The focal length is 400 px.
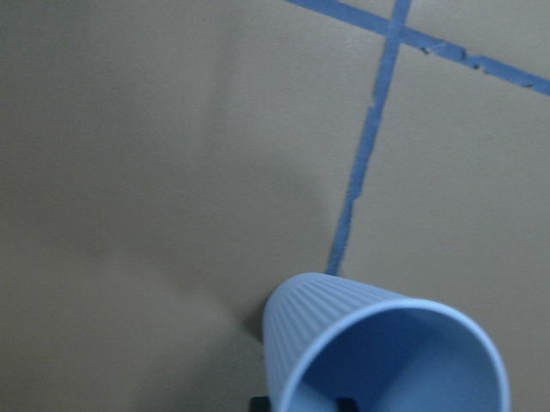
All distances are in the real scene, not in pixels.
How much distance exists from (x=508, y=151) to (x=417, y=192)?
68 mm

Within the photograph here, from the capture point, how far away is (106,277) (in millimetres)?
210

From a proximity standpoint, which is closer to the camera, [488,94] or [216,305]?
[216,305]

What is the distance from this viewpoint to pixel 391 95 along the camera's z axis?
9.25 inches

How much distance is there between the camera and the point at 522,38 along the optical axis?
0.250 meters

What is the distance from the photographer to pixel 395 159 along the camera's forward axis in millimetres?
238

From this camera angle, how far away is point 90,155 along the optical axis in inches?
8.05

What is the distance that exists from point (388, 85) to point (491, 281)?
141mm

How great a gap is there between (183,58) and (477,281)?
22.1 cm

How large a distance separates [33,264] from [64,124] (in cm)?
7.3

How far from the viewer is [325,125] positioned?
228 mm

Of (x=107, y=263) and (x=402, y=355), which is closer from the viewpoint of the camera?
(x=402, y=355)

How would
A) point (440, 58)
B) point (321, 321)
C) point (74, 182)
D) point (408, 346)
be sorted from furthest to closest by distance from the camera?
point (440, 58), point (74, 182), point (408, 346), point (321, 321)

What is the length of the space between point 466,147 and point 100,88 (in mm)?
213

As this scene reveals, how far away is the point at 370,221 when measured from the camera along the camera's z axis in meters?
0.237

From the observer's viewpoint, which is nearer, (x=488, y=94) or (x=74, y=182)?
(x=74, y=182)

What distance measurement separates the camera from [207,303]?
0.726 feet

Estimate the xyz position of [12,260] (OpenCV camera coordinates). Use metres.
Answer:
(-0.132, 0.026, 0.200)

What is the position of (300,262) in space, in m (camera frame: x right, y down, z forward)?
(0.014, 0.031, 0.230)

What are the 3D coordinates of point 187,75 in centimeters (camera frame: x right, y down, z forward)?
(-4.6, -7.0, 21.1)

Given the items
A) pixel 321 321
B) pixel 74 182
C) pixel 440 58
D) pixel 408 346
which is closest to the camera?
pixel 321 321

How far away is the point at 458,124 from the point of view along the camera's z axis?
9.63 inches

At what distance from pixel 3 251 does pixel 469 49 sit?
28.4 centimetres
